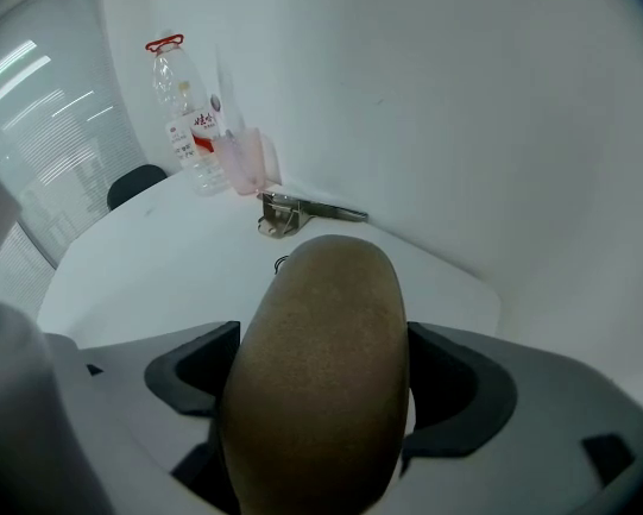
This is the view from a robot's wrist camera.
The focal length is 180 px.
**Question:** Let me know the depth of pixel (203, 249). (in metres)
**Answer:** 0.219m

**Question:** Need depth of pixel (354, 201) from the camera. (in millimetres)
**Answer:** 210mm

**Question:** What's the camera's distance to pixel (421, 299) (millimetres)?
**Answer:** 148mm

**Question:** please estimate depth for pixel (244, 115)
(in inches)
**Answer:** 9.4in

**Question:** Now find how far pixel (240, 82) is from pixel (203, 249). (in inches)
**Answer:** 10.7in

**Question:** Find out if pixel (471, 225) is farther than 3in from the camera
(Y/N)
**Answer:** Y

